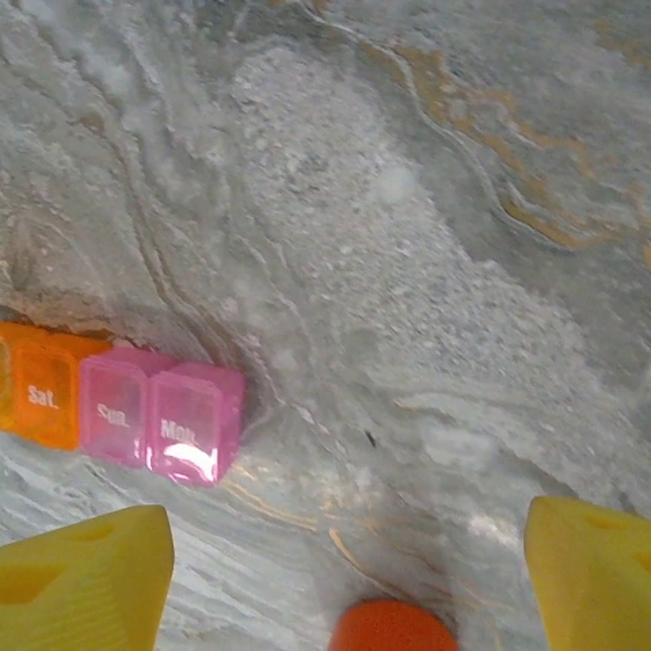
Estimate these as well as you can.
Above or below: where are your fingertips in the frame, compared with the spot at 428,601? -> above
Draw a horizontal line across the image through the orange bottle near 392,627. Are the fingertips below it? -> no
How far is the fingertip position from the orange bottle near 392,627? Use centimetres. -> approx 12.6cm
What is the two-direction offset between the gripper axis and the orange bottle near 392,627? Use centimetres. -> right: 1.8cm / down: 11.1cm
